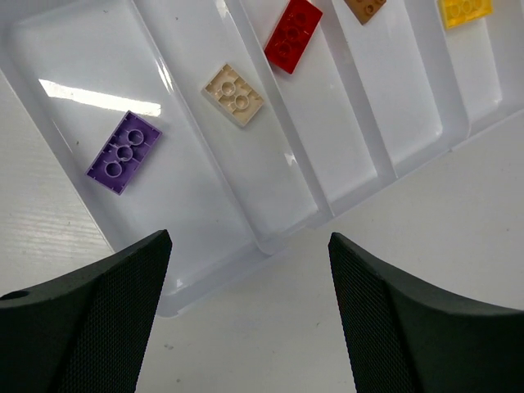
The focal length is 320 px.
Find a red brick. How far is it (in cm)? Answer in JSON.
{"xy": [294, 34], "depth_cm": 28.9}
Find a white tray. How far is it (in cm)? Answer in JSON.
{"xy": [205, 212], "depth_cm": 31.0}
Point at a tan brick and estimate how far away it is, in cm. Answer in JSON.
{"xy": [234, 96], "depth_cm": 28.2}
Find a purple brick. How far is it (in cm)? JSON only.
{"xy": [124, 152], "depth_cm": 26.9}
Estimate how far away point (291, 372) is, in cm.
36.9
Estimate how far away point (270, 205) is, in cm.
32.7
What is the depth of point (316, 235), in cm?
35.2
